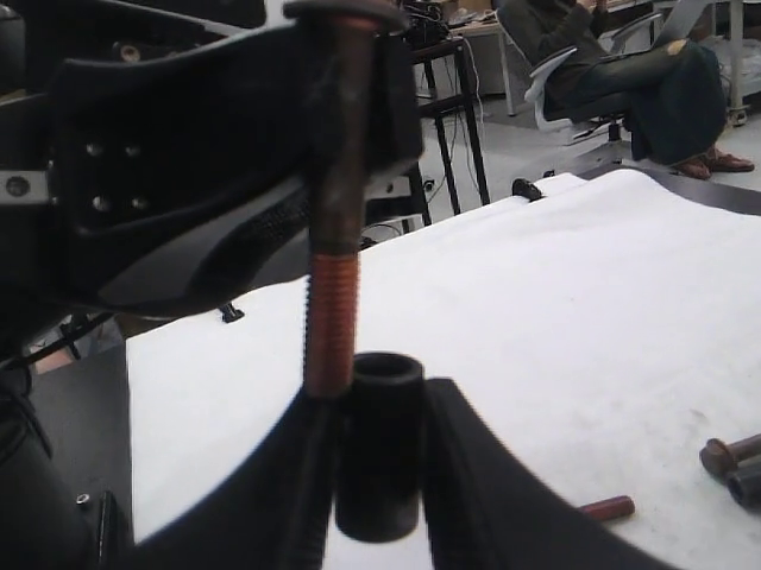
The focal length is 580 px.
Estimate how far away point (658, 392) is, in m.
0.381
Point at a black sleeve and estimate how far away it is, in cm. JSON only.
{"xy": [378, 445], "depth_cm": 10.4}
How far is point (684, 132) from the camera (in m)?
2.380
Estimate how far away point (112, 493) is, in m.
0.407
